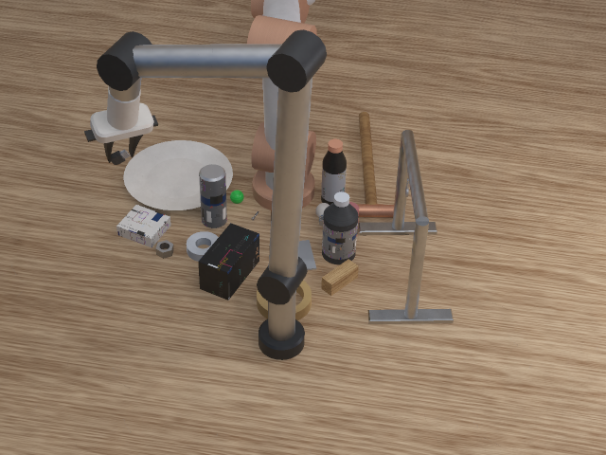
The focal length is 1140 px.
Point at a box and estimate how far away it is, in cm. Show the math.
Position in the image: (143, 226)
Edge pixels: (123, 218), (163, 233)
Apparent size = sqrt((163 - 123)**2 + (233 - 218)**2) = 43 px
True size ~ 8.8 cm
Depth = focal length * true size / apparent size = 1140 * 8.8 / 43 = 233.3 cm
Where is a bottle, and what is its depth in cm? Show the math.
Position in the image: (339, 230)
Edge pixels: (323, 227), (356, 229)
Apparent size = sqrt((356 - 323)**2 + (229 - 227)**2) = 33 px
True size ~ 6.5 cm
Depth = focal length * true size / apparent size = 1140 * 6.5 / 33 = 224.5 cm
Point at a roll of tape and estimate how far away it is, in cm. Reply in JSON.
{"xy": [199, 241], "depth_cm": 229.5}
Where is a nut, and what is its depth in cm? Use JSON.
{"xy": [166, 246], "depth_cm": 229.0}
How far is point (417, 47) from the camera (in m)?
2.84
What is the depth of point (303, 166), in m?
1.80
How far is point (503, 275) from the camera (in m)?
2.26
